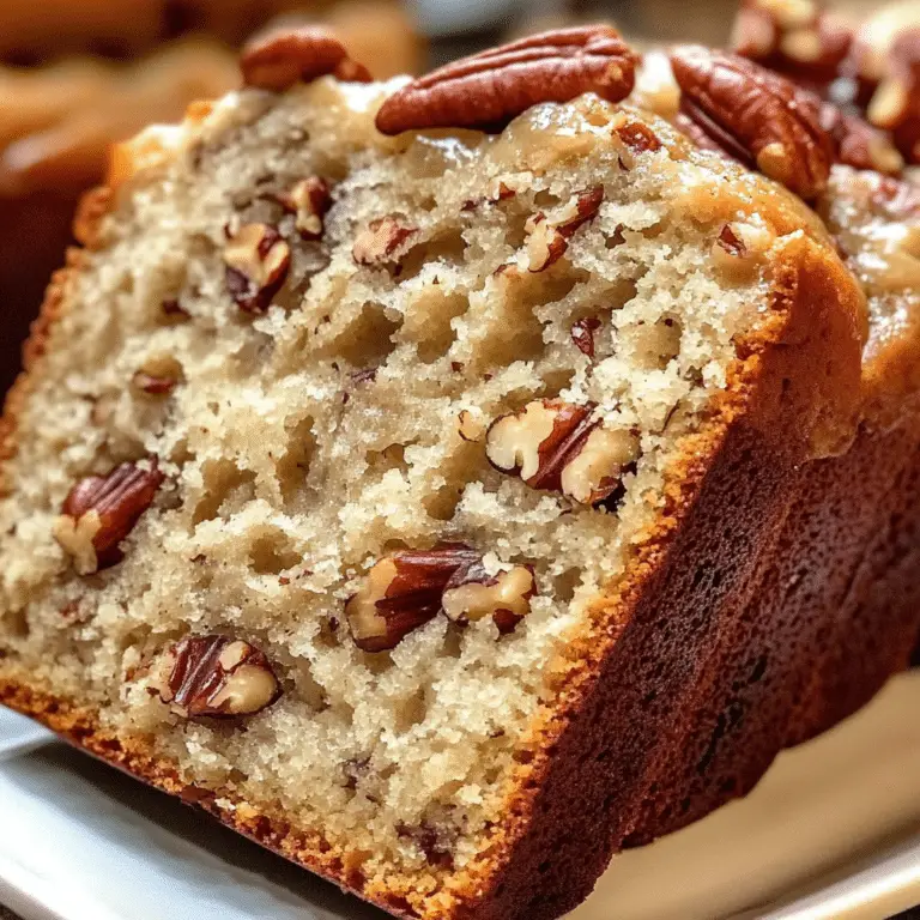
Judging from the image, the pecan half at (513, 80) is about 0.030 m long.
